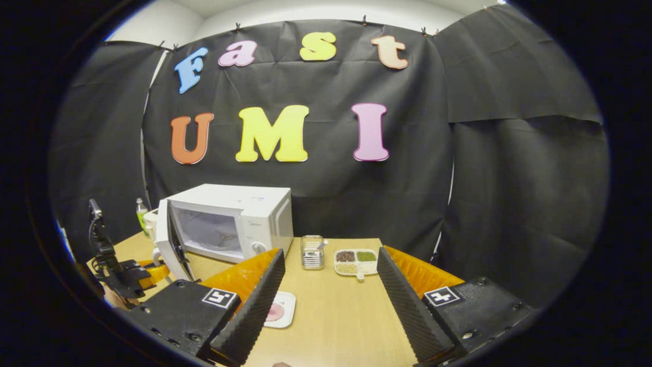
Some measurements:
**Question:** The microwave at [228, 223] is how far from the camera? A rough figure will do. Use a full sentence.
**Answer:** The depth of the microwave at [228, 223] is 62 centimetres.

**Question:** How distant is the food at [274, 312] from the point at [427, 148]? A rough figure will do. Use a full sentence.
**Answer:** Measured in 3D, the distance from the point at [427, 148] to the food at [274, 312] is 97 centimetres.

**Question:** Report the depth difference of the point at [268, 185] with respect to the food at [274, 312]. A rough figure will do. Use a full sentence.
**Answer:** The difference in camera distance, the point at [268, 185] minus the food at [274, 312], is 50 centimetres.

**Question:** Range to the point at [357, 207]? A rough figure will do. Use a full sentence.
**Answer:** The depth at the point at [357, 207] is 87 centimetres.

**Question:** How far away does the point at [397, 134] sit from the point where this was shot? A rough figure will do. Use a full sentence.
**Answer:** The point at [397, 134] appears at a camera distance of 81 centimetres.

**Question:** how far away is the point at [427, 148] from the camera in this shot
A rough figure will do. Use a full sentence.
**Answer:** Measured from the camera, the point at [427, 148] is 82 centimetres away.

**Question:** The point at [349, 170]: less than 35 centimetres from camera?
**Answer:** No

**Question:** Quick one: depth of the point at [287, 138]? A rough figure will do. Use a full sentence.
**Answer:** The point at [287, 138] sits 82 centimetres from the camera.

